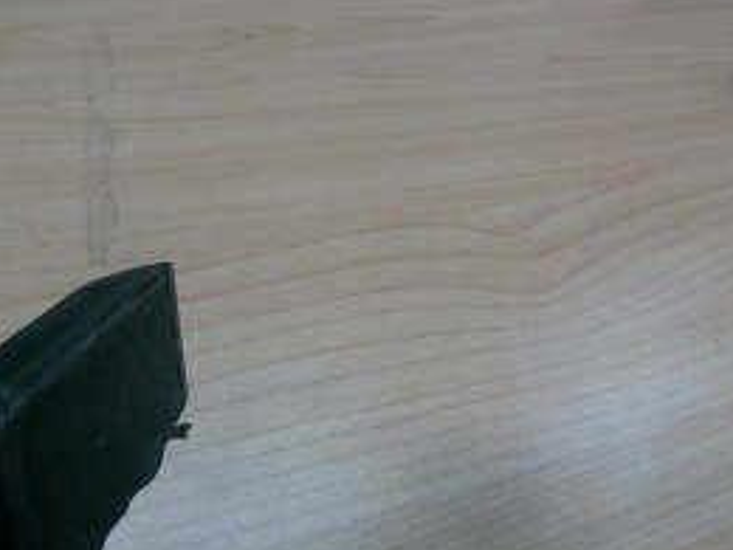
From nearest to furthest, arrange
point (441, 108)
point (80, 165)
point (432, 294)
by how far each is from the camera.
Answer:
point (432, 294) → point (80, 165) → point (441, 108)

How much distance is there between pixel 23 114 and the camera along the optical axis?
23.8cm

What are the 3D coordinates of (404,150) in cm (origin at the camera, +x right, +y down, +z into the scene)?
(1.4, -4.6, 22.5)

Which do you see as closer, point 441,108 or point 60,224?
point 60,224

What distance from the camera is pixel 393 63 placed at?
275 millimetres

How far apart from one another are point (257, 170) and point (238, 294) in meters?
0.06

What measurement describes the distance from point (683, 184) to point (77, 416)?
209 mm

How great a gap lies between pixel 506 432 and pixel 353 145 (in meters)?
0.13

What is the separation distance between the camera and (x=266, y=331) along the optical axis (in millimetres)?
164

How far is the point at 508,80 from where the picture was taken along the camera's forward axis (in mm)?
266

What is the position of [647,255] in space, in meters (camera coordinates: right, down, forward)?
(0.088, -0.006, 0.185)

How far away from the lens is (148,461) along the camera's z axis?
8.2 centimetres

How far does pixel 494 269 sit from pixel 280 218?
6.9cm

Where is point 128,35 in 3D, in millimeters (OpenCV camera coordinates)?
(-109, -110, 289)

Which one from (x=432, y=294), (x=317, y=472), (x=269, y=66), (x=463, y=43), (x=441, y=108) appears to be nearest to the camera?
(x=317, y=472)

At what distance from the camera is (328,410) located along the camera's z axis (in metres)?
0.15

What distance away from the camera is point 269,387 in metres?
0.15

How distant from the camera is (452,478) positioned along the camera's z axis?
0.439 feet

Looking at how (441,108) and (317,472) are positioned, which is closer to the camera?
(317,472)

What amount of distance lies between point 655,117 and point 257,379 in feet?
0.64

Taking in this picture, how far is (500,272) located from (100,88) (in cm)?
18.0

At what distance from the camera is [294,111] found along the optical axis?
243 mm

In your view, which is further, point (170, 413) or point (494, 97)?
point (494, 97)
